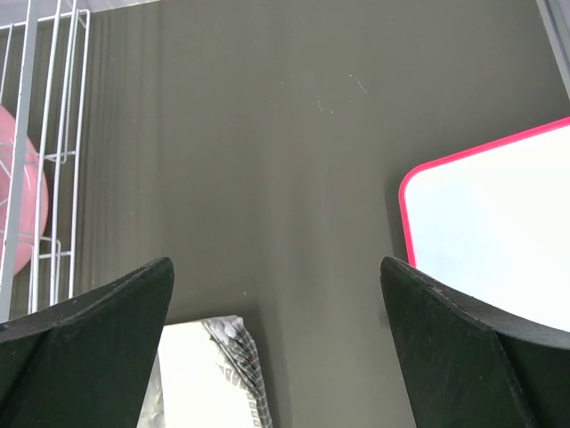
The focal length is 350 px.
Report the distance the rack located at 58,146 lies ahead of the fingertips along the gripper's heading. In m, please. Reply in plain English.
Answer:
For the fingertips to be even with the rack located at 58,146, the arm must advance 0.236 m.
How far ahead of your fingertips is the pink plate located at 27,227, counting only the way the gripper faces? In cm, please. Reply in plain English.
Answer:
The fingertips would come level with the pink plate located at 27,227 after a forward move of 14.9 cm.
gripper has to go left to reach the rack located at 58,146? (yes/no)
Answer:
Yes.
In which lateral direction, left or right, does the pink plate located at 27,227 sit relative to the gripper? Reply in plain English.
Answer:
To line up with the pink plate located at 27,227, the gripper must shift left.
